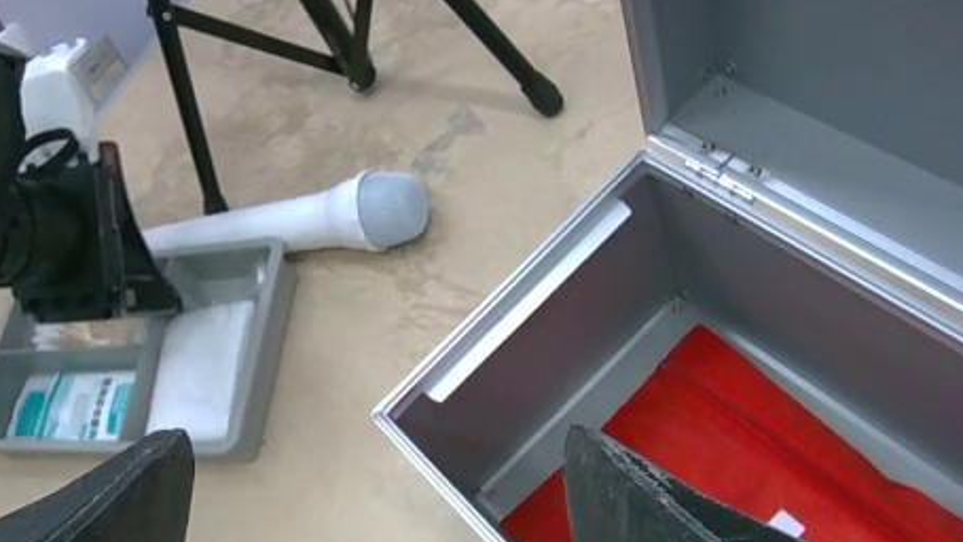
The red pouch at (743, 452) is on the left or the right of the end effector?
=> right
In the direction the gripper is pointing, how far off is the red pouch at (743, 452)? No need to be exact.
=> 4 inches
